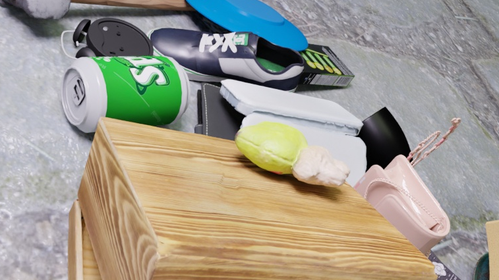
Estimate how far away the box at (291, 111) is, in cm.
82.2
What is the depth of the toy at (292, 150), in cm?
60.2
